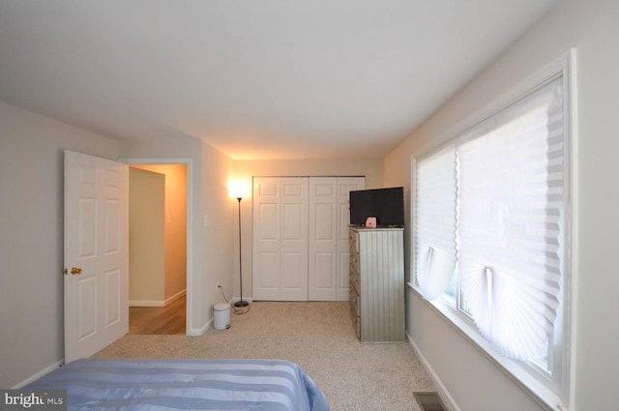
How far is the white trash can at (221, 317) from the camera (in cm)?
336.9
